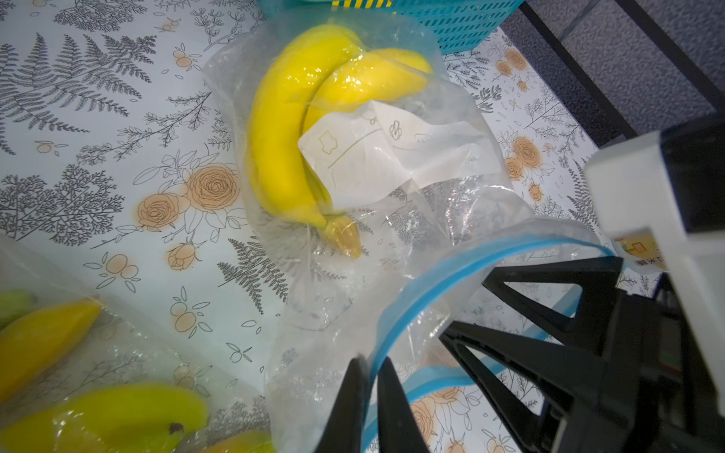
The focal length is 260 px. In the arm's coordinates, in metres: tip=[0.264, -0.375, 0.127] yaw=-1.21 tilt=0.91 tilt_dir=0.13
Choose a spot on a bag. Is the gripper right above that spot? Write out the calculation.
Bag: pixel (396, 144)
Spot straight below the gripper: (325, 355)
Gap right in the image ≈ 0.022 m
Gap up in the image ≈ 0.110 m
Image right, in the arm's axes = (cos(yaw), sin(yaw)) = (cos(-1.21), sin(-1.21)) = (0.353, -0.936)
Image up, in the arm's axes = (-sin(yaw), cos(yaw)) = (0.936, 0.353)
Move = gap right × image right + gap up × image up = 0.022 × (0.353, -0.936) + 0.110 × (0.936, 0.353) = (0.111, 0.018) m
Goal = tip + move = (0.264, -0.375) + (0.111, 0.018) = (0.375, -0.357) m
Distance to move = √(0.111² + 0.018²) = 0.112 m
Lined up (within 0.02 m)? 0.112 ≥ 0.02, so no
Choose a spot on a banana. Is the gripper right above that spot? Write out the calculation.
Banana: pixel (132, 417)
Spot straight below the gripper: (325, 355)
Gap right in the image ≈ -0.100 m
Gap up in the image ≈ -0.024 m
Image right, in the arm's axes = (cos(yaw), sin(yaw)) = (cos(-1.21), sin(-1.21)) = (0.353, -0.936)
Image up, in the arm's axes = (-sin(yaw), cos(yaw)) = (0.936, 0.353)
Move = gap right × image right + gap up × image up = -0.100 × (0.353, -0.936) + (-0.024) × (0.936, 0.353) = (-0.058, 0.085) m
Goal = tip + move = (0.264, -0.375) + (-0.058, 0.085) = (0.206, -0.290) m
Distance to move = √((-0.058)² + 0.085²) = 0.103 m
Lined up (within 0.02 m)? 0.103 ≥ 0.02, so no
